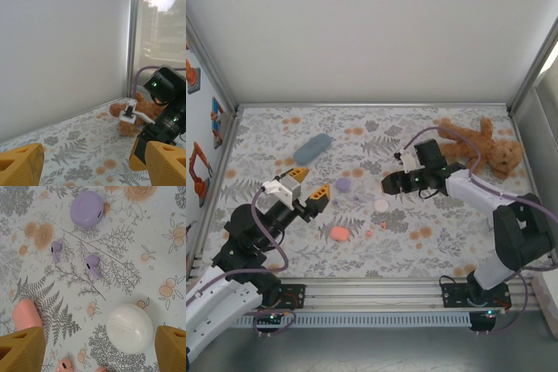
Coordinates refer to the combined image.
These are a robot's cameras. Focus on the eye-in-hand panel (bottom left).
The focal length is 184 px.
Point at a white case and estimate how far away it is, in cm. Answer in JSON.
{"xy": [129, 328], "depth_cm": 17.9}
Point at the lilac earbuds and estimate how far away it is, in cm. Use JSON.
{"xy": [93, 265], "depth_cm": 23.0}
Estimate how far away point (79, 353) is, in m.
0.23
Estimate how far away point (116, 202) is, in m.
0.23
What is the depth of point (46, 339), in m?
0.27
